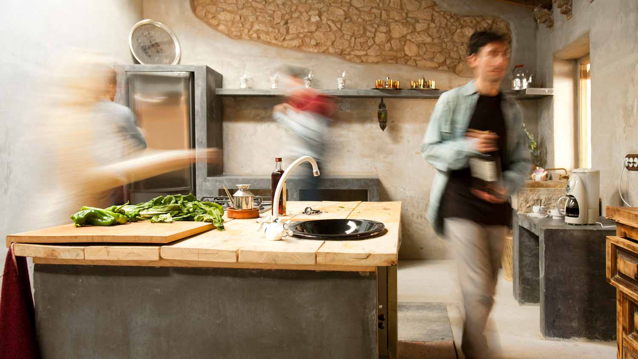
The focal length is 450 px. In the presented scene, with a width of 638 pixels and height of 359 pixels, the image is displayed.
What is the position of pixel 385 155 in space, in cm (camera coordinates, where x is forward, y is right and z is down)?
(571, 84, -31)

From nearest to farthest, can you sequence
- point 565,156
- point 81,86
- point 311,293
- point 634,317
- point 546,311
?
1. point 311,293
2. point 634,317
3. point 546,311
4. point 81,86
5. point 565,156

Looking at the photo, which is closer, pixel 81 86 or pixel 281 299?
pixel 281 299

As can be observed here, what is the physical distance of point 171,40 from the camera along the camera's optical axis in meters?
5.68

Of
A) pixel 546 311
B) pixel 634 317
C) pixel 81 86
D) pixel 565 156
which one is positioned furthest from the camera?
pixel 565 156

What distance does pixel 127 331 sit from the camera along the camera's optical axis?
179 cm

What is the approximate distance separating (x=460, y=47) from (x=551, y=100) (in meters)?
1.24

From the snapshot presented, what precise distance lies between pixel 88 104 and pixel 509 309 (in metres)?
4.07

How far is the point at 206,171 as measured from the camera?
523 centimetres

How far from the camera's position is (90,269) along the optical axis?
1795mm

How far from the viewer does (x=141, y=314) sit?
1772 millimetres

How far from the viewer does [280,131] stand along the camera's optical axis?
576 cm

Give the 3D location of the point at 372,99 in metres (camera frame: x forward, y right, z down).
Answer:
(5.69, 0.67, -1.01)

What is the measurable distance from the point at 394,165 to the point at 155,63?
3.23 m

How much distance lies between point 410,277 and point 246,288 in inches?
133

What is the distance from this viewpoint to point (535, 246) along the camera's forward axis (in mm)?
3789

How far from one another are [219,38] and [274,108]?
1124 mm

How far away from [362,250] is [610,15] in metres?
3.34

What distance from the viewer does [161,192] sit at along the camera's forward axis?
5.17m

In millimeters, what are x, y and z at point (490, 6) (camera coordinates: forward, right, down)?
(5598, 2121, -2142)

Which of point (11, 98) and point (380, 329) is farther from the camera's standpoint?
point (11, 98)

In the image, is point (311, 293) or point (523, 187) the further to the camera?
point (523, 187)

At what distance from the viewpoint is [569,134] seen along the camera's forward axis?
506 cm
